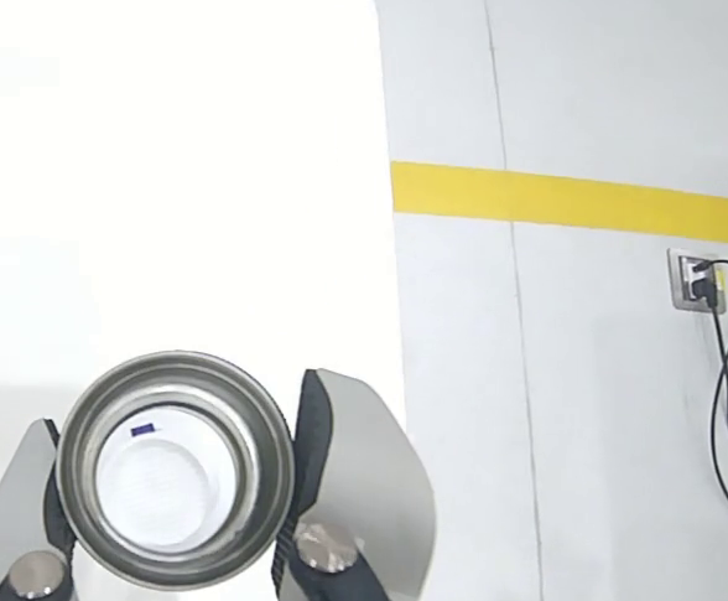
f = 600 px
The picture puts the round metal can at (169, 482) at a depth of 9.5cm.
As the crow flies, the spot at pixel (244, 359) to the white table at (43, 109) is 17.0cm.
The segment joining the spot at pixel (585, 196) and the round metal can at (169, 482) has a length of 125.3cm.
Relative to the camera, the spot at pixel (585, 196) sits at a depth of 125.6cm.
The scene depth at the spot at pixel (244, 359) is 29.3cm.
